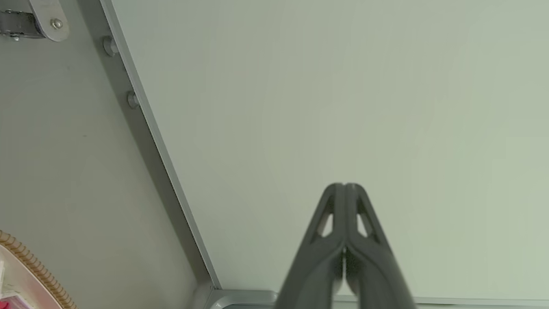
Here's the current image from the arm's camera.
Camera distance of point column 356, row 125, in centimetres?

62.1cm

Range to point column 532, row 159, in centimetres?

54.9cm

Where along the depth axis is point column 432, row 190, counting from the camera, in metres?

0.645m

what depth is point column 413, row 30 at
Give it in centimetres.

51.4cm

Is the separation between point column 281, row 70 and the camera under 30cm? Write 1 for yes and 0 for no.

0

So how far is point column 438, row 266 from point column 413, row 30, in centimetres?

55.6cm

